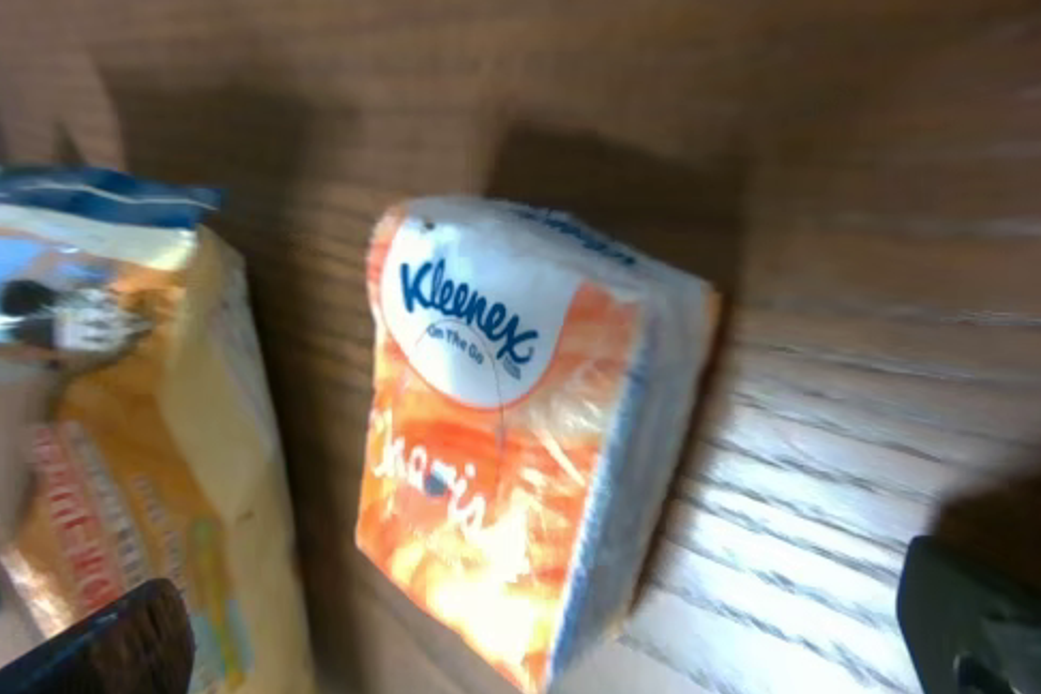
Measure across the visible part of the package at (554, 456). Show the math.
Real size: about 5.6 cm
Opposite edges: (372, 404), (667, 489)
Size in pixels = sqrt((667 - 372)^2 + (489 - 404)^2) = 307 px
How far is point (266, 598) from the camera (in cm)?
20.1
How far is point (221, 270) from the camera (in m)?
0.176
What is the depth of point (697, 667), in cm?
13.2
